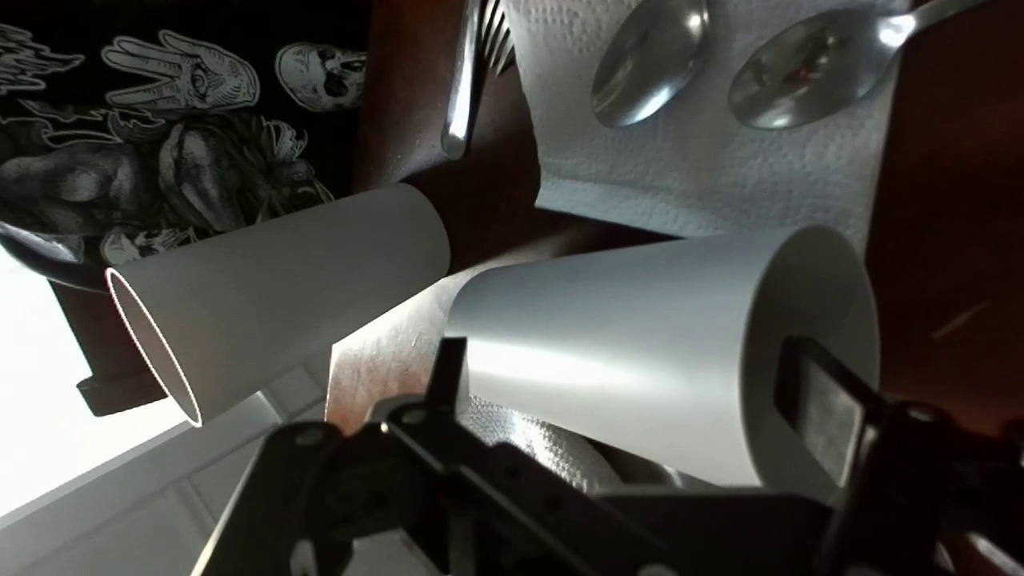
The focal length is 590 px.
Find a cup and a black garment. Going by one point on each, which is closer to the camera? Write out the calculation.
Cup: at (243, 301), depth ~ 28.5 cm
Black garment: at (179, 102), depth ~ 39.0 cm
Compare the depths: 28.5 < 39.0
Closer to the camera: cup
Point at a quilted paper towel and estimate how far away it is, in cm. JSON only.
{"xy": [684, 174], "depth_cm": 23.2}
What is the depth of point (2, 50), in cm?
33.8
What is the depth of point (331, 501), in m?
0.100
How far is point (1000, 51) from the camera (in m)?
0.156
